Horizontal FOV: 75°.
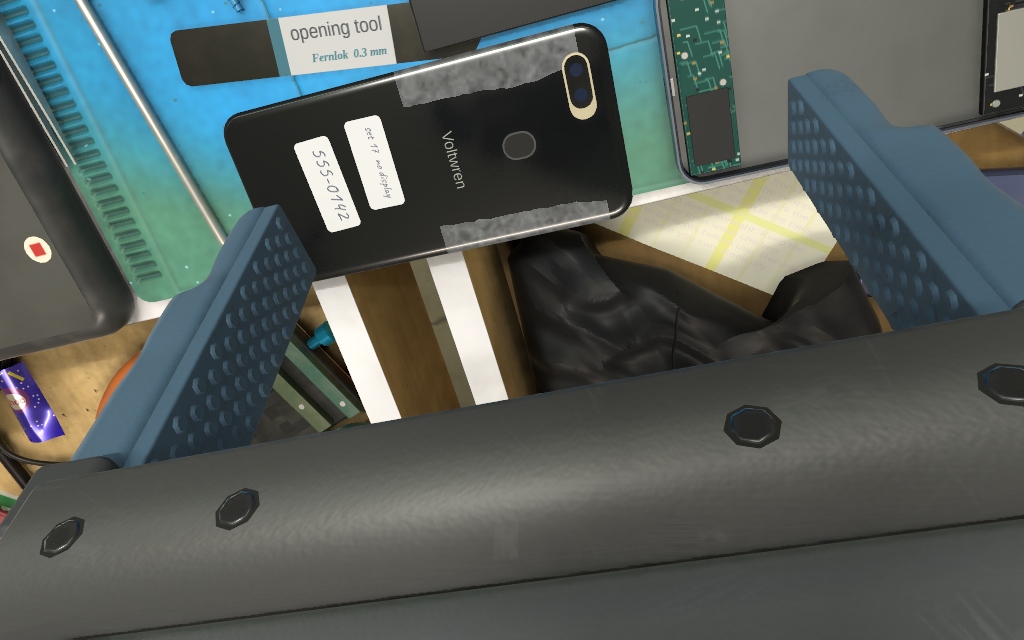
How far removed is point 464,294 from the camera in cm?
33.9

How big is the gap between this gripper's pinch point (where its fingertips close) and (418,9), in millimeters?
127

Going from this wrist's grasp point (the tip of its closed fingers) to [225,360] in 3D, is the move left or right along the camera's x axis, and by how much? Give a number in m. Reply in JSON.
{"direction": "left", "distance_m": 0.055}

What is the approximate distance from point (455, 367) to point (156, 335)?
1.078m

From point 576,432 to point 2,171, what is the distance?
0.301m

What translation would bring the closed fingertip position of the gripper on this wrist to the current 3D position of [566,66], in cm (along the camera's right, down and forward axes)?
(1.7, -6.3, 9.7)

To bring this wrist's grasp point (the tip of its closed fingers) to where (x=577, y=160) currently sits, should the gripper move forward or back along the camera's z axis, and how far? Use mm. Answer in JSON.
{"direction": "forward", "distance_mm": 112}

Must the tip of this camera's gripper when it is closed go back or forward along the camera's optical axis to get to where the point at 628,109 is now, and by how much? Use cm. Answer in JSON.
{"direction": "forward", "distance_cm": 10.4}

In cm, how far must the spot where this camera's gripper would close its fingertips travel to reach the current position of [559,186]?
12.1

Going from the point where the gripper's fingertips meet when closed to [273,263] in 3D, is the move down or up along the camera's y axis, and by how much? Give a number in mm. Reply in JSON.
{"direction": "down", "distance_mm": 18}

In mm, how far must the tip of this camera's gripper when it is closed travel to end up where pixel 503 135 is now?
118

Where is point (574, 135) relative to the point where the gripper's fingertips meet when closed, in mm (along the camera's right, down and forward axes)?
(21, -41, 108)

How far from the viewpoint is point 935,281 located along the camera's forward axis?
0.087 metres

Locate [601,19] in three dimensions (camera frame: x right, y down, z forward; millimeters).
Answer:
(32, -108, 241)

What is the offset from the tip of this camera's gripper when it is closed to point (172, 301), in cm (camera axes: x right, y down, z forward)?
(-6.9, 2.7, -1.9)

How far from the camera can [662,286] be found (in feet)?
1.293

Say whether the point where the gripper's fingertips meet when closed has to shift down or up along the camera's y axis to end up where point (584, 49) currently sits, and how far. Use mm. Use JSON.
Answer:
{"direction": "up", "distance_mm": 68}

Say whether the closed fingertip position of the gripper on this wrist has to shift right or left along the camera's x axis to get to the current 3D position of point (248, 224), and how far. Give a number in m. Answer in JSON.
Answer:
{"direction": "left", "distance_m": 0.061}

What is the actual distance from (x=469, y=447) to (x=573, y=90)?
0.211 meters

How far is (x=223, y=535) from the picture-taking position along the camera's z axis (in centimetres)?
6.6
